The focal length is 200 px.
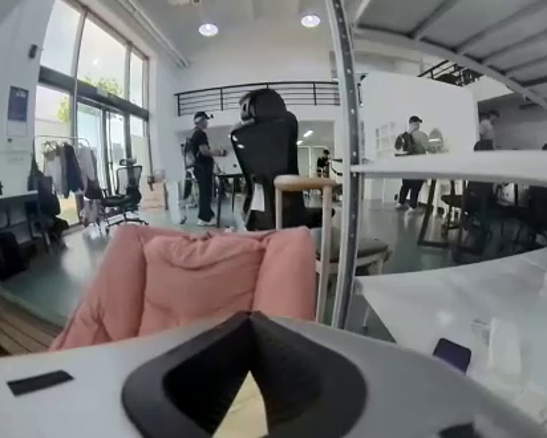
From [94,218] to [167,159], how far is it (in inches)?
133.48

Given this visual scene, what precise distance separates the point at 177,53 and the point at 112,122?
3.234 m

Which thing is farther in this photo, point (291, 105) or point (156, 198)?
point (291, 105)

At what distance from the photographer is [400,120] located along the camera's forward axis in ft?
12.948

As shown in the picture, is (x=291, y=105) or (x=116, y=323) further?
(x=291, y=105)

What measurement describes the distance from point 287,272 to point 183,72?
7402mm

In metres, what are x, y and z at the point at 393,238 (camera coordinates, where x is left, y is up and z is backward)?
(-1.425, -0.229, -2.233)

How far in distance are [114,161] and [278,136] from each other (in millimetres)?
4474

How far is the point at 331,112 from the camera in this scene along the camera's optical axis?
18.578 ft

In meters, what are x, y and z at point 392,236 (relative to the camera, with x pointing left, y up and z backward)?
(-1.438, -0.217, -2.283)

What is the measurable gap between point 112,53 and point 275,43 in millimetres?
4676

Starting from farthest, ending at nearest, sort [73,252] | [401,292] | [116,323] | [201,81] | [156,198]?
[201,81] → [156,198] → [73,252] → [401,292] → [116,323]

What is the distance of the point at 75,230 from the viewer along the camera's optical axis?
2523 millimetres

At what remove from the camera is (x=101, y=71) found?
8.968ft

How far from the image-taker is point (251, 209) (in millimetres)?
1202

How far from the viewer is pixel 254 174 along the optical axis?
114.4 centimetres

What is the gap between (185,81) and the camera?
531.9 cm

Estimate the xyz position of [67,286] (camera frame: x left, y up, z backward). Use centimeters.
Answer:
(170.2, -58.2, -112.9)

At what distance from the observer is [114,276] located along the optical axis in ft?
1.577

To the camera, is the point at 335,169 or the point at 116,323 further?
the point at 335,169

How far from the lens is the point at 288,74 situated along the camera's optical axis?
544.0 cm

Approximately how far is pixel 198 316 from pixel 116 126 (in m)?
5.118

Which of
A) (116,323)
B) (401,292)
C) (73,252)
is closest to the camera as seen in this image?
(116,323)
